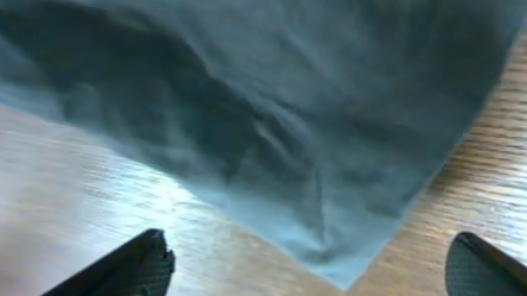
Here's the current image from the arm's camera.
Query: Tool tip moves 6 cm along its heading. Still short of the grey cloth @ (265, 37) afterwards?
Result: no
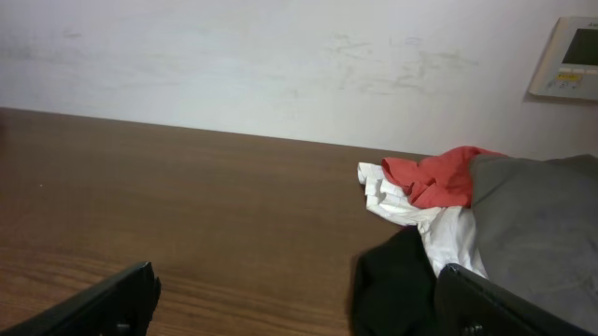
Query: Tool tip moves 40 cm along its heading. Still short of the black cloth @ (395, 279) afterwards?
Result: no
